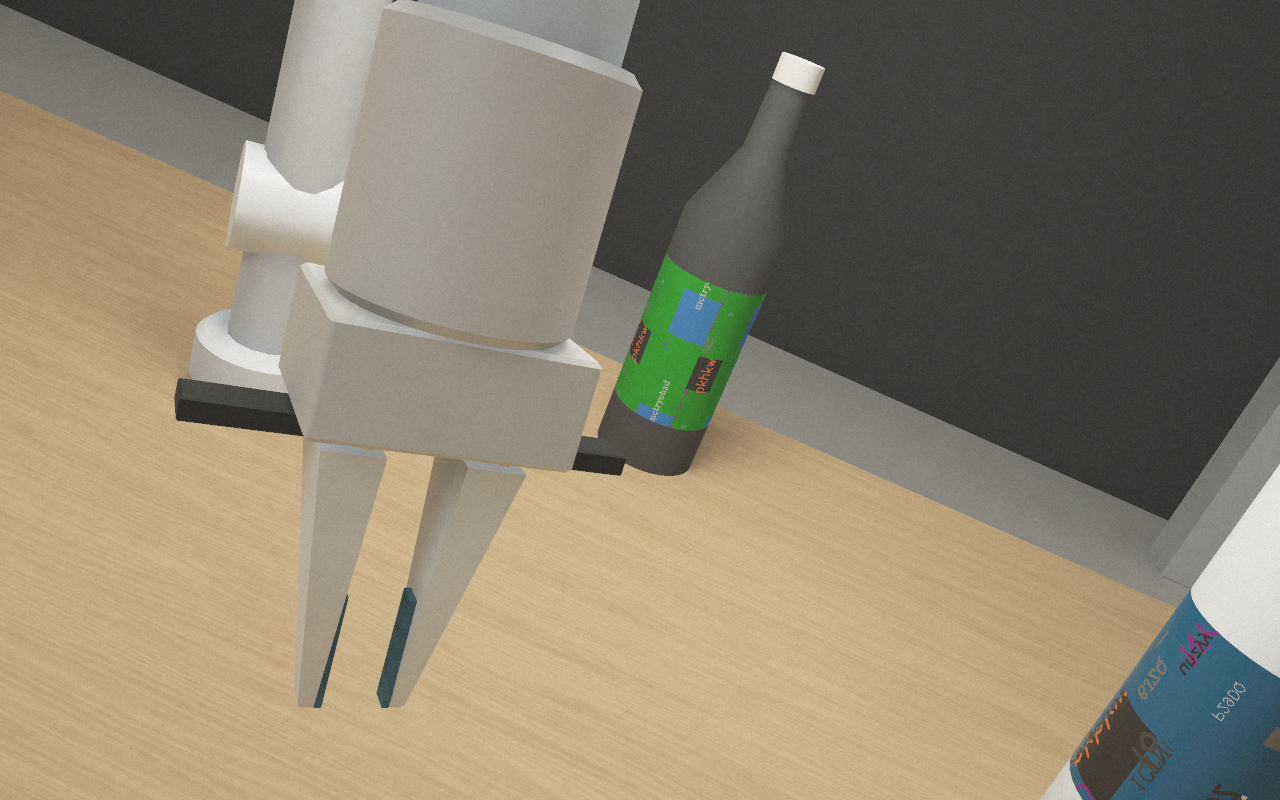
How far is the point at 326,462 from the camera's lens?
242mm

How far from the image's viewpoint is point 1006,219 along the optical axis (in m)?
3.029

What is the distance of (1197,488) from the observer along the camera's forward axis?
9.109 feet

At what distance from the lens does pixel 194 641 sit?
45.3 centimetres

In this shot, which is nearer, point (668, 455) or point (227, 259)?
point (668, 455)

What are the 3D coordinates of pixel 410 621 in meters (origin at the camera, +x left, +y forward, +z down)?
(0.063, 0.279, 0.061)

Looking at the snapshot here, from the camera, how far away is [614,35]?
0.752 ft

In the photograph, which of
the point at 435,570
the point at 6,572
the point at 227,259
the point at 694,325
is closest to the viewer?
the point at 435,570

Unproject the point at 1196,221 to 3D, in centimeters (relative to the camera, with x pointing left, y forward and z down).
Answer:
(-158.5, 290.1, -50.8)

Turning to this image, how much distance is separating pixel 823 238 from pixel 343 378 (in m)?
3.069

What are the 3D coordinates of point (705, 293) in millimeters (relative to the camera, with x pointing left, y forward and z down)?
(-44, 688, -72)

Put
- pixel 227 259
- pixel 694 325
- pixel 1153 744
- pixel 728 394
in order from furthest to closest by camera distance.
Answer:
pixel 728 394 → pixel 227 259 → pixel 694 325 → pixel 1153 744

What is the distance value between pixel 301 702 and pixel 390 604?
25.1cm

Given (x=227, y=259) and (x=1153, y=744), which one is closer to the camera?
(x=1153, y=744)

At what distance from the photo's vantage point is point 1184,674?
18.70 inches

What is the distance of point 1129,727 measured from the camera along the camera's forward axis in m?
0.497

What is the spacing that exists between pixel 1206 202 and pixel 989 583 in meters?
2.580

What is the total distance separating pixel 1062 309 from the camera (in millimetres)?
3071

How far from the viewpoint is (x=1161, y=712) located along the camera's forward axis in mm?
482

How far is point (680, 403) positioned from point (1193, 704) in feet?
1.201

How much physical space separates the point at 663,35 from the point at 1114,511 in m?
1.996

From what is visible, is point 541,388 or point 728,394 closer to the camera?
point 541,388

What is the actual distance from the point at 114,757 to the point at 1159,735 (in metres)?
0.456
